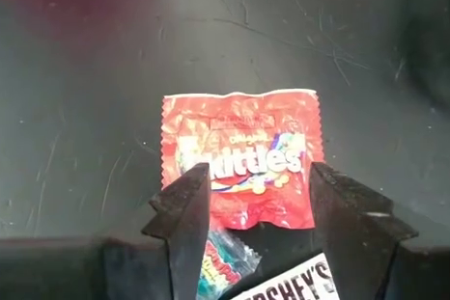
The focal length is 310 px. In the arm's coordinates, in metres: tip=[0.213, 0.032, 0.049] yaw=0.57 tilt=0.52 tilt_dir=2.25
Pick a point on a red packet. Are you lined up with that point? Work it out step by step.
Red packet: pixel (242, 156)
Spot straight below the gripper: (260, 176)
Offset right in the image: about -0.008 m
Offset up in the image: about 0.010 m
Image right, in the arm's axes = (cos(yaw), sin(yaw)) = (cos(0.57), sin(0.57)) = (0.842, 0.540)
Image up, in the arm's axes = (-sin(yaw), cos(yaw)) = (-0.540, 0.842)
Move = offset right * image right + offset up * image up = -0.008 * (0.842, 0.540) + 0.010 * (-0.540, 0.842) = (-0.012, 0.004) m
New position = tip + move = (0.213, 0.032) + (-0.012, 0.004) = (0.201, 0.036) m
Length of the move = sqrt((-0.012)^2 + 0.004^2) = 0.013 m
Lined up (within 0.02 m)? 0.013 < 0.02, so yes
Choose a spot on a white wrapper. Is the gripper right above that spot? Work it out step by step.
White wrapper: pixel (295, 284)
Spot straight below the gripper: (260, 176)
Offset right in the image: about 0.018 m
Offset up in the image: about -0.053 m
Image right, in the arm's axes = (cos(yaw), sin(yaw)) = (cos(0.57), sin(0.57)) = (0.842, 0.540)
Image up, in the arm's axes = (-sin(yaw), cos(yaw)) = (-0.540, 0.842)
Move = offset right * image right + offset up * image up = 0.018 * (0.842, 0.540) + (-0.053) * (-0.540, 0.842) = (0.044, -0.035) m
New position = tip + move = (0.213, 0.032) + (0.044, -0.035) = (0.257, -0.003) m
Length of the move = sqrt(0.044^2 + (-0.035)^2) = 0.056 m
Lined up (within 0.02 m)? 0.056 >= 0.02, so no
